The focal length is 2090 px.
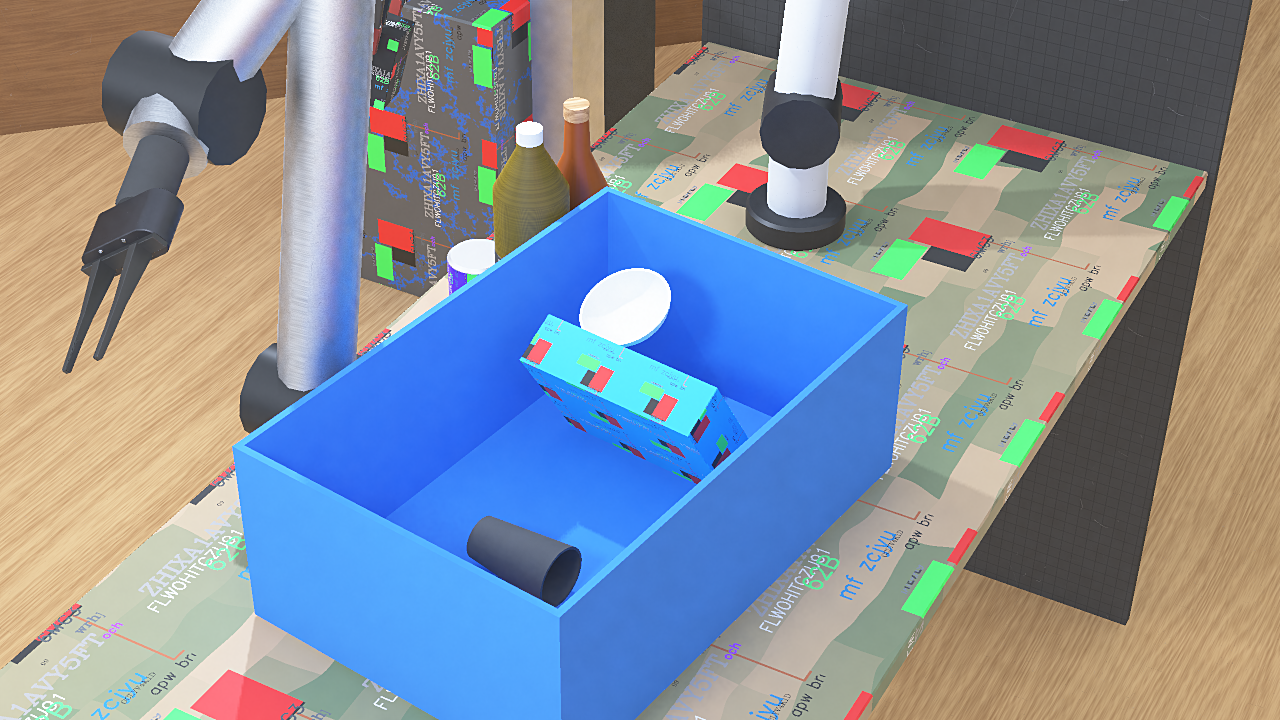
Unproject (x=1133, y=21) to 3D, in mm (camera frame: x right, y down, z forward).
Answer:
(664, -455, 2814)

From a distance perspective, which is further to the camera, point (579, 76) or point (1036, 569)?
point (579, 76)

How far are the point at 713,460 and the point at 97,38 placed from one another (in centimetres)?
275.6

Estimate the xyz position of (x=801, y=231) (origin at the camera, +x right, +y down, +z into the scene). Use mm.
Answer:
(207, -165, 2687)

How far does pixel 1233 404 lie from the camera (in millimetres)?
3852

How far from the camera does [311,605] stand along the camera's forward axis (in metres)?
2.070

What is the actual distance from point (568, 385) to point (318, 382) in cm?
26.5

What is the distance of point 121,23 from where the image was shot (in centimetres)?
453.6

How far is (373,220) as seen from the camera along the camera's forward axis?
4055 millimetres

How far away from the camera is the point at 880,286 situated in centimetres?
264.4

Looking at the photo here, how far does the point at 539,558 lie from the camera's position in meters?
2.119

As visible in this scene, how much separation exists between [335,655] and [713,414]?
459mm

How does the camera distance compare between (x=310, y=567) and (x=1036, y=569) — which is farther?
(x=1036, y=569)

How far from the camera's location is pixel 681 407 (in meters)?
2.171

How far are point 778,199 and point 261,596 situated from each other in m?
0.924

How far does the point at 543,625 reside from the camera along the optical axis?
1847mm

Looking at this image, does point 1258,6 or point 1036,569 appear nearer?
point 1036,569
